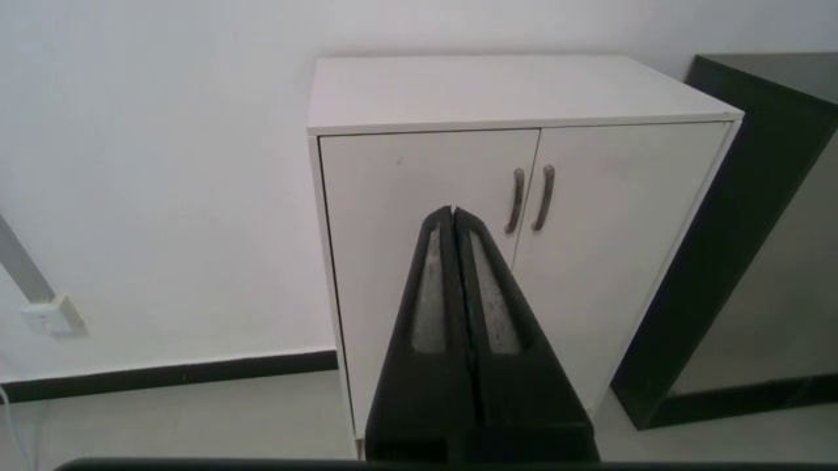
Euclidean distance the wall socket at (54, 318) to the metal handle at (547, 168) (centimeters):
93.7
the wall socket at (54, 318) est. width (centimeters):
9.1
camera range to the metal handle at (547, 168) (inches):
19.1
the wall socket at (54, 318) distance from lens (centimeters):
81.8
